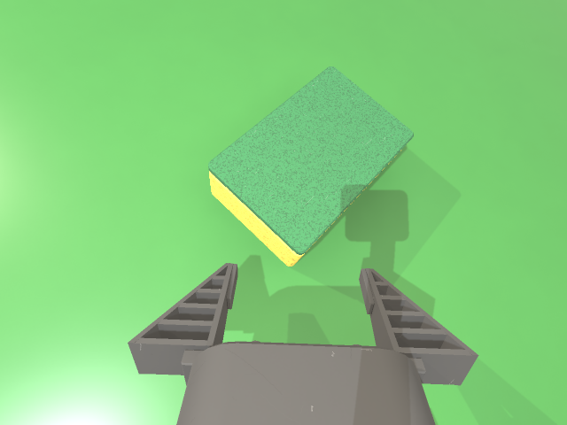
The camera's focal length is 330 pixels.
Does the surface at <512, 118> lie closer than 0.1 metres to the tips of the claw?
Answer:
nope
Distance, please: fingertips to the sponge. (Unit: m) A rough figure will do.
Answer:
From the fingertips, the distance to the sponge comes to 0.06 metres.
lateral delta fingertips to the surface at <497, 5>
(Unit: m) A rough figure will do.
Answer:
In the left-right direction, the surface at <497, 5> is displaced from the claw by 0.20 metres right.
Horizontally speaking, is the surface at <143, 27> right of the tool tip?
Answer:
nope
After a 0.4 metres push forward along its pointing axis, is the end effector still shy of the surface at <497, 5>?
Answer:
nope
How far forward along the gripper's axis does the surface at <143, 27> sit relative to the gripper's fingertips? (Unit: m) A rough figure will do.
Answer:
Ignoring sideways offset, the surface at <143, 27> is ahead of the fingertips along the tool axis by 0.16 metres.
